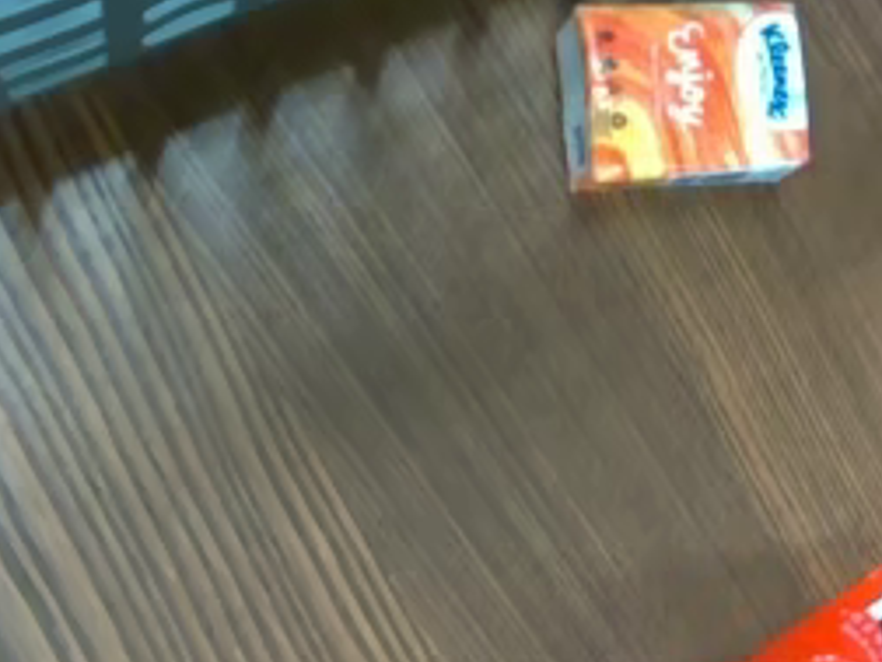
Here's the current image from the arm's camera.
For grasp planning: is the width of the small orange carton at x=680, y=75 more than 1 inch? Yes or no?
Yes.
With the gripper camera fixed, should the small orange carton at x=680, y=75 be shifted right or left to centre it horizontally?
Left.
